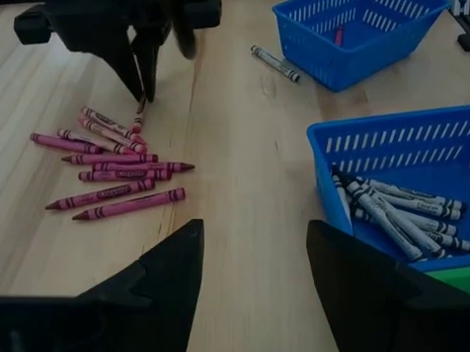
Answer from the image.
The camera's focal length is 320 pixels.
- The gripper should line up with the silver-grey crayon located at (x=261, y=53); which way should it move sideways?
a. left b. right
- b. right
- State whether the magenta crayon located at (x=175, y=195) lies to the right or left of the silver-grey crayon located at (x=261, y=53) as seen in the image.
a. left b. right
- a. left
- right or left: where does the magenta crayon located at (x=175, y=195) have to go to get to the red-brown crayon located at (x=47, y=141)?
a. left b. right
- a. left
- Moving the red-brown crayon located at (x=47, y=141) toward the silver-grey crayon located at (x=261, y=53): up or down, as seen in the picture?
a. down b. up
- b. up
